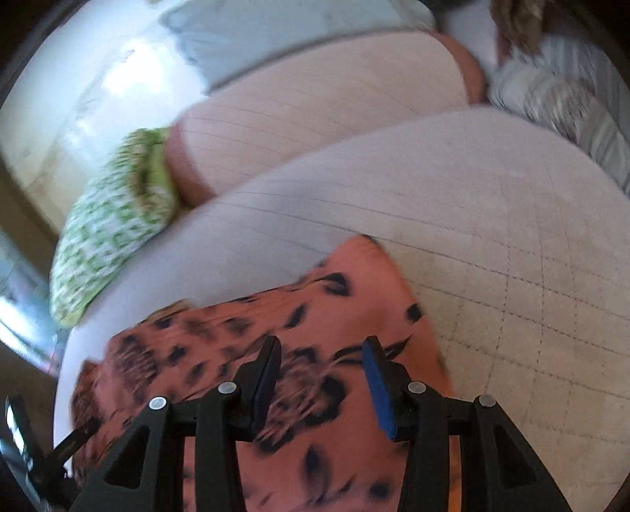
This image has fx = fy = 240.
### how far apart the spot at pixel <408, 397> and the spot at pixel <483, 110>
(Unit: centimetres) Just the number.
53.6

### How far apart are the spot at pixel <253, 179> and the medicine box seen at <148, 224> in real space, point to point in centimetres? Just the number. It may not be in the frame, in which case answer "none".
none

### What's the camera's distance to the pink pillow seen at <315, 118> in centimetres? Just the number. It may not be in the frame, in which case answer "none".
38.5

